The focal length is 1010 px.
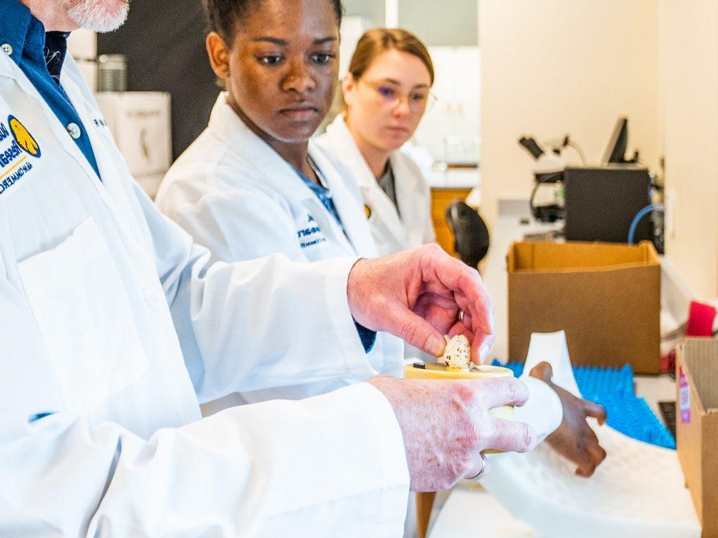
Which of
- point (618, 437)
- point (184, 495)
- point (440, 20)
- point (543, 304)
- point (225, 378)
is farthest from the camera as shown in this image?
point (440, 20)

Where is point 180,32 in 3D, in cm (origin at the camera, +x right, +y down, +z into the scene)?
(-73, -97, 405)

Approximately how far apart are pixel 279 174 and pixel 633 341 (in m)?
1.07

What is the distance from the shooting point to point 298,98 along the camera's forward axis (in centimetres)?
165

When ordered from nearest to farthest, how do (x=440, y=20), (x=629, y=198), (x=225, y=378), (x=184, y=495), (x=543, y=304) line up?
(x=184, y=495)
(x=225, y=378)
(x=543, y=304)
(x=629, y=198)
(x=440, y=20)

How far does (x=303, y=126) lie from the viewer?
66.1 inches

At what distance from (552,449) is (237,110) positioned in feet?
2.41

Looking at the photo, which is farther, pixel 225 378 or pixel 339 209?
pixel 339 209

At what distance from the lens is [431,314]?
1.20 metres

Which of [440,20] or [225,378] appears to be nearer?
[225,378]

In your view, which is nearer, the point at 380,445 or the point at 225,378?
the point at 380,445

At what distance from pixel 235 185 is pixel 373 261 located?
40 cm

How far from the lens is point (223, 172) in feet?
5.18

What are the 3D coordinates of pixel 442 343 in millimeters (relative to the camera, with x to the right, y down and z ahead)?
(89, 80, 1126)

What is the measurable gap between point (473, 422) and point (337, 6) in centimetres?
110

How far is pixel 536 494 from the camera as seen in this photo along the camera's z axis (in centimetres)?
133

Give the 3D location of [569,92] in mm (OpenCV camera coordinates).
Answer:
(1032, -872, 5074)

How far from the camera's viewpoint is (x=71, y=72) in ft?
3.69

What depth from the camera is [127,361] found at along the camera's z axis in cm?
86

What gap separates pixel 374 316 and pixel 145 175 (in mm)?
2850

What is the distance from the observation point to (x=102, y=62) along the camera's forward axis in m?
3.98

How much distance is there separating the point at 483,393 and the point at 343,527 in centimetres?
16

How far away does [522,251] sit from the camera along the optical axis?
2726 millimetres
